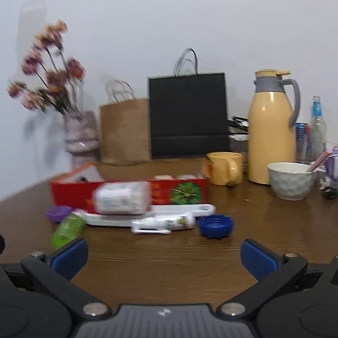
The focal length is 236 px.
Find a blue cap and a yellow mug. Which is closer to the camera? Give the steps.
Blue cap: pixel (215, 226), depth ~ 34.0 cm
Yellow mug: pixel (225, 167), depth ~ 59.0 cm
Compare the depths: 34.0 < 59.0
Answer: blue cap
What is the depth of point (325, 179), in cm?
53.7
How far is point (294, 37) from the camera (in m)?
0.639
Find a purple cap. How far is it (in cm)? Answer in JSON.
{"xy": [59, 212], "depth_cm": 42.5}
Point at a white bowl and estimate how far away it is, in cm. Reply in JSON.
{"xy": [291, 180], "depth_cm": 43.3}
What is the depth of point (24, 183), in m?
1.042
